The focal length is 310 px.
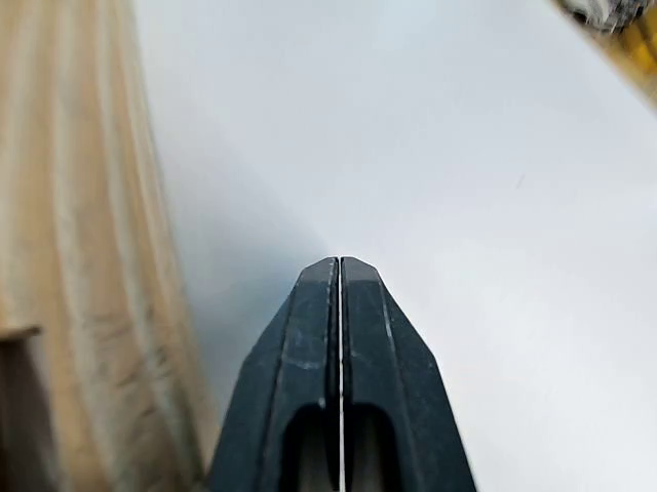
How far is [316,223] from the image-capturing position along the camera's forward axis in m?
0.107

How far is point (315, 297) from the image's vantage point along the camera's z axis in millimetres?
68

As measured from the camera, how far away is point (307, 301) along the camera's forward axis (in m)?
0.067

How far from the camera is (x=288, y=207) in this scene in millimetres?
108

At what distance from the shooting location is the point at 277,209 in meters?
0.108

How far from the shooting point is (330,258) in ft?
0.293
